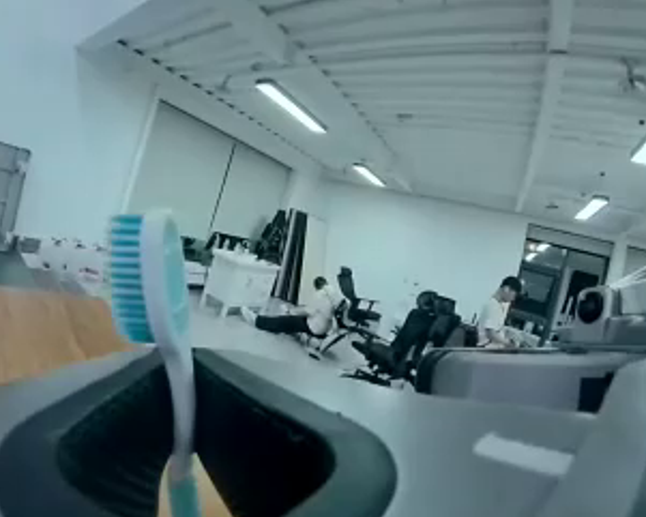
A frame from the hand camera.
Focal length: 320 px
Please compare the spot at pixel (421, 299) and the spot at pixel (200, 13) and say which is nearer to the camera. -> The spot at pixel (200, 13).
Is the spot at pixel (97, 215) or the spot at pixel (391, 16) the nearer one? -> The spot at pixel (391, 16).
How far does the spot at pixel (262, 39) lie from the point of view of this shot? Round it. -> Roughly 2.1 meters.
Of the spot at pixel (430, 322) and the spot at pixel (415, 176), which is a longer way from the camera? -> The spot at pixel (415, 176).
